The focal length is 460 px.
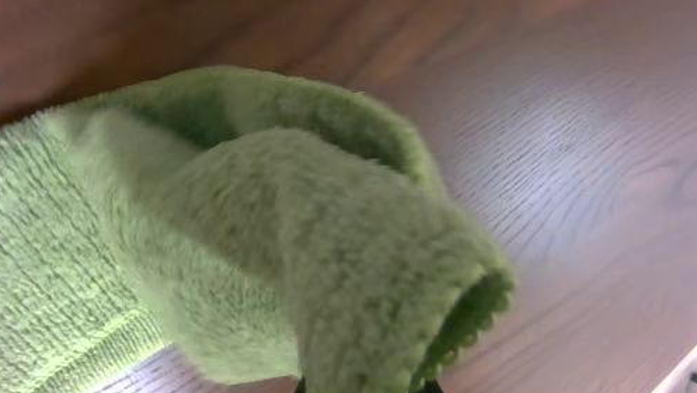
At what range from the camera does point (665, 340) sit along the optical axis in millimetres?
490

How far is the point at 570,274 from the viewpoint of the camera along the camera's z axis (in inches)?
14.45

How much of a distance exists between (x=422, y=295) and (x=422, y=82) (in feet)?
0.649

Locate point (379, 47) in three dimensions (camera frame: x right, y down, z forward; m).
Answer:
(0.016, -0.076, 0.229)

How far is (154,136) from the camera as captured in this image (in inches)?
6.01

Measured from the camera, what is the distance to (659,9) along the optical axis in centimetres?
34.3

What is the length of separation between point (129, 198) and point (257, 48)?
0.093 m

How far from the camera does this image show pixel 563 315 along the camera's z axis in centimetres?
37.6

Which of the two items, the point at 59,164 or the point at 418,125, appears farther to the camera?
the point at 418,125

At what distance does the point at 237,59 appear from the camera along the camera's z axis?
197 mm

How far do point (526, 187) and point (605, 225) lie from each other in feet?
0.378

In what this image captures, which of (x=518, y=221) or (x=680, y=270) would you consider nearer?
(x=518, y=221)

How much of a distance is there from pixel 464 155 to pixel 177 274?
0.195 meters

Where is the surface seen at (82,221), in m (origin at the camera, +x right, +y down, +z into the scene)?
(-0.102, 0.009, 0.176)

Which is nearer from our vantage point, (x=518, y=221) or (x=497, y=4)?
(x=497, y=4)

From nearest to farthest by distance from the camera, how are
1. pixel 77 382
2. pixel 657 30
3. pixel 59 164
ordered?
pixel 59 164, pixel 77 382, pixel 657 30

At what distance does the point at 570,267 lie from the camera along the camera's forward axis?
0.365 metres

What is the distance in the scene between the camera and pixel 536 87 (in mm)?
294

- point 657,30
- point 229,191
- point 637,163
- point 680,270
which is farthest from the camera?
point 680,270

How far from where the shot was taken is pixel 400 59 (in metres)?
0.237

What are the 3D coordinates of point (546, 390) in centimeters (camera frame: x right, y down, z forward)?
(17.0, 16.6, 39.0)

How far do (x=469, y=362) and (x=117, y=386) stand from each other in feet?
0.747
